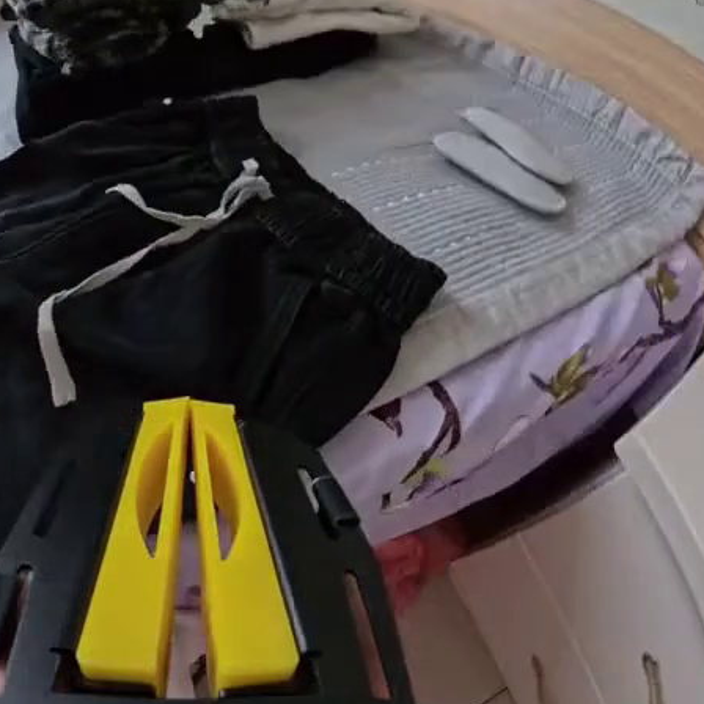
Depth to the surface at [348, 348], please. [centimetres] 27.7 centimetres
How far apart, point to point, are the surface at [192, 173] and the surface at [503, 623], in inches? 26.2 inches
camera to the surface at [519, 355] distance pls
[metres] 0.324 metres
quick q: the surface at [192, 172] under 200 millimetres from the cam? No
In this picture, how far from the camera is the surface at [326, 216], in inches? 13.0 inches
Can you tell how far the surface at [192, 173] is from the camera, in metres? 0.365 metres
